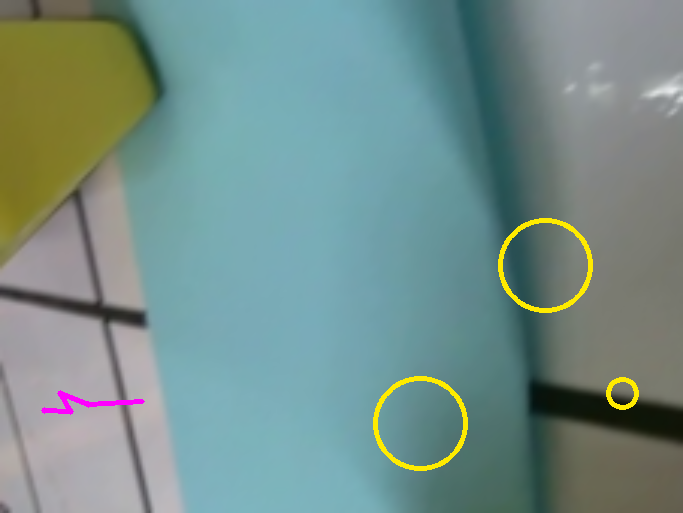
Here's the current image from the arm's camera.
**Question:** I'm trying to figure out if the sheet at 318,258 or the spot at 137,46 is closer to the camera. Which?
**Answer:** The sheet at 318,258.

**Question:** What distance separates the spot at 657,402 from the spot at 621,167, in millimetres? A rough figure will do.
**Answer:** Approximately 23 mm.

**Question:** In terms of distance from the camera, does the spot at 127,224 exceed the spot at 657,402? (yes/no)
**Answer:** Yes.

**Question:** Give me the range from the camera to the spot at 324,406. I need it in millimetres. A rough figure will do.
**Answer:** Approximately 114 mm.

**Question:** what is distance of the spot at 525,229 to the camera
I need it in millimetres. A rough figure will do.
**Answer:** Approximately 81 mm.

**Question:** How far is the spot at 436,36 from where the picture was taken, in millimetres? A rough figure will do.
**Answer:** Approximately 84 mm.

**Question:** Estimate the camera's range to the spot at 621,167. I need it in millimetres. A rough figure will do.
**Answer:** Approximately 72 mm.

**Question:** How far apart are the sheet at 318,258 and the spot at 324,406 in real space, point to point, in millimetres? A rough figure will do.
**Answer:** Approximately 24 mm.

